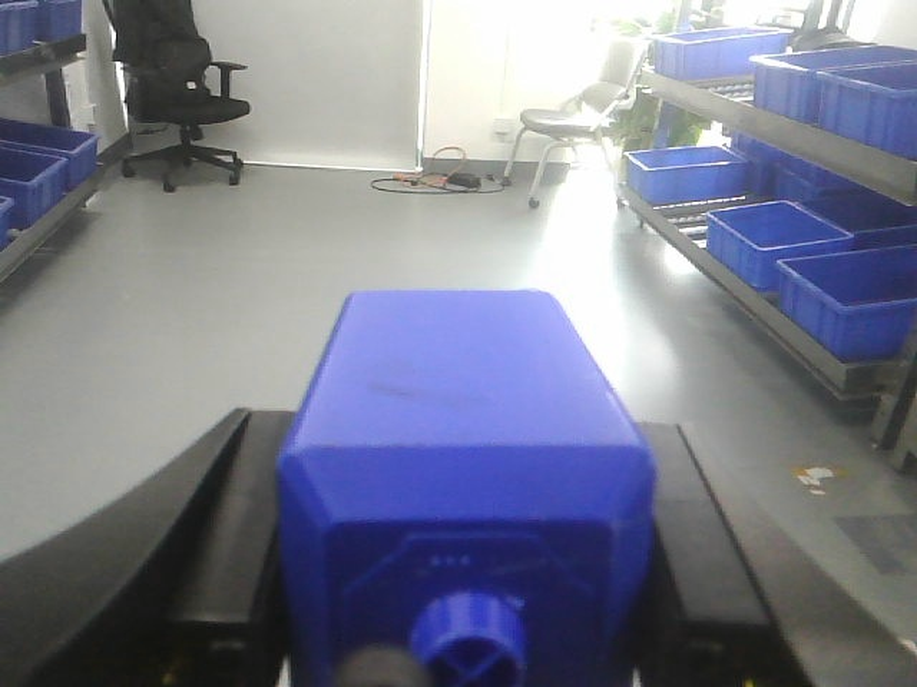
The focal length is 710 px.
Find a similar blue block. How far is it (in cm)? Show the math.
Position in the image: (466, 473)
Endpoints: (280, 488), (652, 488)
Apparent span = 652 - 280 = 372 px
True span ≈ 4.1 cm
Depth = focal length · true span / apparent span = 710 · 4.1 / 372 = 7.8 cm
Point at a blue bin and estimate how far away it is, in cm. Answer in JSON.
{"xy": [854, 318], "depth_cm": 179.9}
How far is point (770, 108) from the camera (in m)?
2.179
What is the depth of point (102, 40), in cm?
346.2
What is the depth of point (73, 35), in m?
2.673
